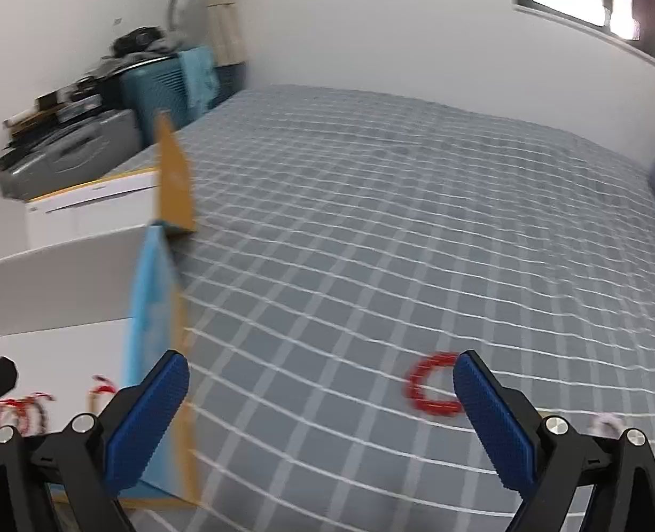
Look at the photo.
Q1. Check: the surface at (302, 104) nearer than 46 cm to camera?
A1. no

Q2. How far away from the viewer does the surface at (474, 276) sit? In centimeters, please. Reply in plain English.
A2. Along the camera's viewing axis, the surface at (474, 276) is 41.3 cm out.

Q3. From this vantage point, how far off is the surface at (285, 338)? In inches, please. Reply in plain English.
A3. The distance between the lens and the surface at (285, 338) is 13.0 in.

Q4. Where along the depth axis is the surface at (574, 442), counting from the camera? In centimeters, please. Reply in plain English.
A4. The distance from the camera to the surface at (574, 442) is 5.4 cm.

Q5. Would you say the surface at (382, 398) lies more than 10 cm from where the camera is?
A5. yes

